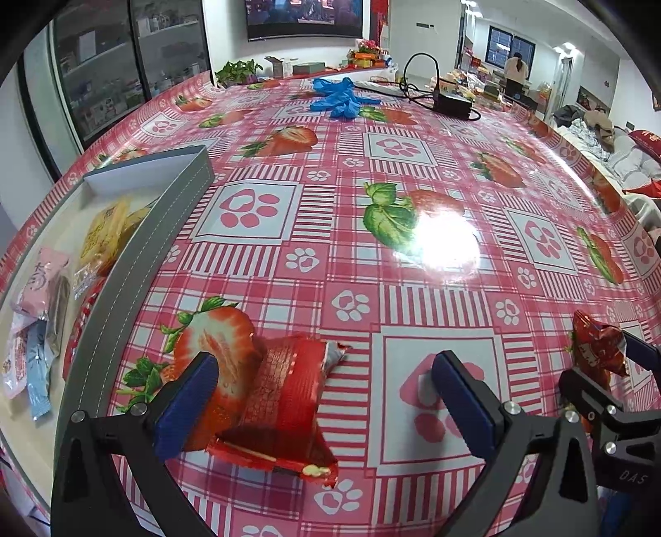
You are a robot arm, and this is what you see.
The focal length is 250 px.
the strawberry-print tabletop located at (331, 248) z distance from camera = 15.3 centimetres
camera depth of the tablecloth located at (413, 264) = 14.5 centimetres
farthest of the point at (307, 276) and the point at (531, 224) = the point at (531, 224)
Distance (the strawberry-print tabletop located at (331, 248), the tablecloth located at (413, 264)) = 5.1 centimetres
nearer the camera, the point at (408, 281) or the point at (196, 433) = the point at (196, 433)
